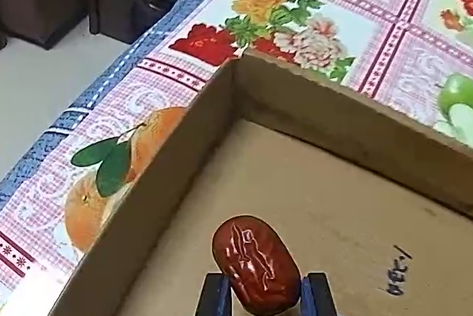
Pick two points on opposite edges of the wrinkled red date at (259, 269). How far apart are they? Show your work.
Real size: about 3.0 cm
Edges: (229, 219), (284, 309)
Size in the image = sqrt((284 - 229)^2 + (309 - 219)^2) = 105 px
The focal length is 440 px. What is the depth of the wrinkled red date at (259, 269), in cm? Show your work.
Distance = focal length * real size / size in the image = 440 * 3.0 / 105 = 12.6 cm
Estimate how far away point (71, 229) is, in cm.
17.1
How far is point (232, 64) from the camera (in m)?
0.185
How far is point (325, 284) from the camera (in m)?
0.114
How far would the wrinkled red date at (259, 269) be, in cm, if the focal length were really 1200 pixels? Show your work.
Distance = focal length * real size / size in the image = 1200 * 3.0 / 105 = 34.3 cm
